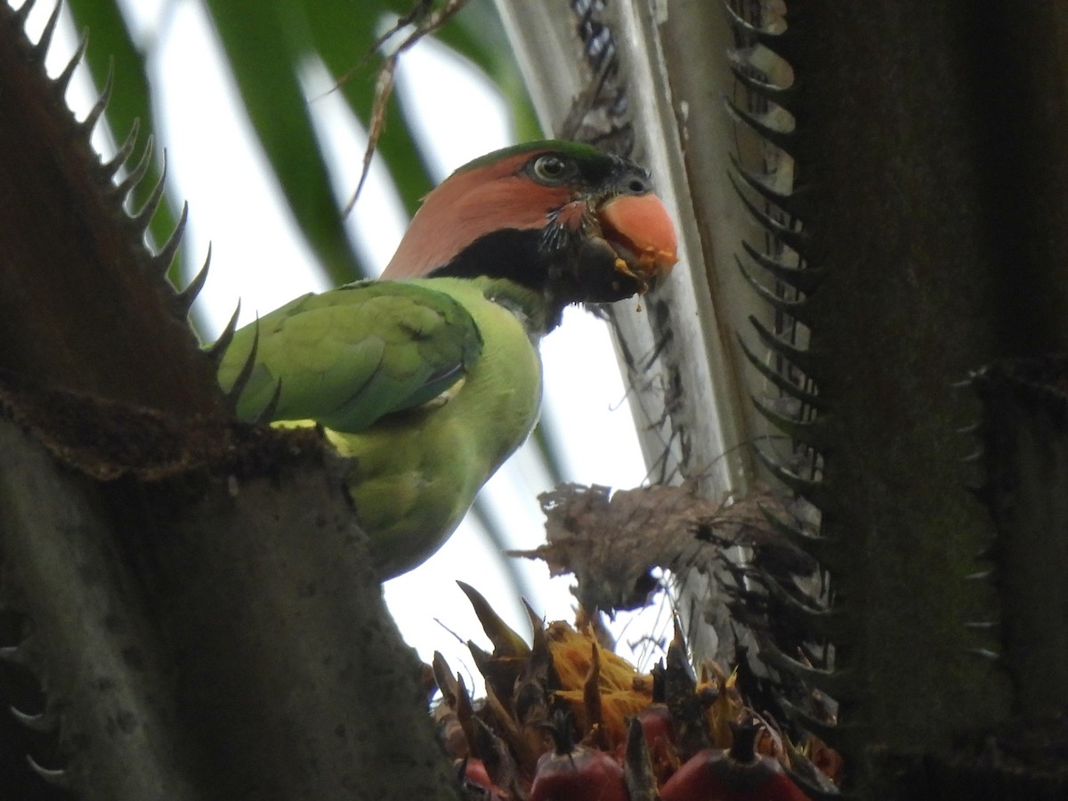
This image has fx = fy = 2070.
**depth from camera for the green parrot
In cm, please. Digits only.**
40.1

